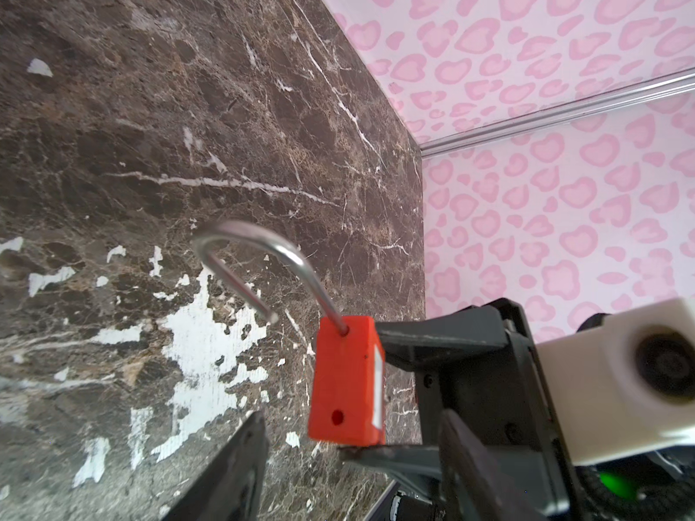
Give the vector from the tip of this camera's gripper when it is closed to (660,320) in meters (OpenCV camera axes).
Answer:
(0.108, -0.032, 0.005)

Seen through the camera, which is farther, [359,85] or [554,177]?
[554,177]

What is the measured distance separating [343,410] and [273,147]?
0.29 meters

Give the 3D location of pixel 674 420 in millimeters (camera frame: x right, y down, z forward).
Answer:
(107, 49, 94)

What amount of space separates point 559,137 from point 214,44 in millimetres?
803

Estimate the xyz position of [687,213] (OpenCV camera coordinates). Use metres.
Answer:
(0.703, -0.090, 0.595)

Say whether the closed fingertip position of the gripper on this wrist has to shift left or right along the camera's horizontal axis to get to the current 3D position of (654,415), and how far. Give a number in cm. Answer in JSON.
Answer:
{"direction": "right", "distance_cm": 10.4}

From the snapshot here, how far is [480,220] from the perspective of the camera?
31.52 inches

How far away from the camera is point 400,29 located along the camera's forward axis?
1.689 ft

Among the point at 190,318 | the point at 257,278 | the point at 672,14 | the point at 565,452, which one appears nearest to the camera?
the point at 565,452

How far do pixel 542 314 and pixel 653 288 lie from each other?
210mm

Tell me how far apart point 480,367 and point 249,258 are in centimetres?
21.6

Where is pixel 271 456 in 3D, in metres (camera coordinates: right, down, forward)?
(-0.076, 0.182, 0.291)

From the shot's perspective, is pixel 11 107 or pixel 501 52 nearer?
pixel 11 107

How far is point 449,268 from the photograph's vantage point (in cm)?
82.9

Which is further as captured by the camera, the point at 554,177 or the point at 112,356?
the point at 554,177

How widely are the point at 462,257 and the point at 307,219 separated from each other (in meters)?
0.58

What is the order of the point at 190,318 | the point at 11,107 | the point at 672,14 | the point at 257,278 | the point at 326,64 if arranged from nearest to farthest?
the point at 11,107 < the point at 190,318 < the point at 257,278 < the point at 326,64 < the point at 672,14

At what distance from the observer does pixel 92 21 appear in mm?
188

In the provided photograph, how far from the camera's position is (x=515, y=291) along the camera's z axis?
0.74 metres

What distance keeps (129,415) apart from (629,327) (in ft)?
0.88

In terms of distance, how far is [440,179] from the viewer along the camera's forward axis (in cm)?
86.9

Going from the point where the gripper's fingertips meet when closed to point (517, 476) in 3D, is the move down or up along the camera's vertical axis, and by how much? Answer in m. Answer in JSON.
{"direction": "down", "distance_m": 0.030}

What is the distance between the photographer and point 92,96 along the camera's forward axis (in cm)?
18.5

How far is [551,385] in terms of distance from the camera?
142 millimetres

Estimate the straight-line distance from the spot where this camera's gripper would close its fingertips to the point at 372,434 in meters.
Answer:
0.008

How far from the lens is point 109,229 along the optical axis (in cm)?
18.9
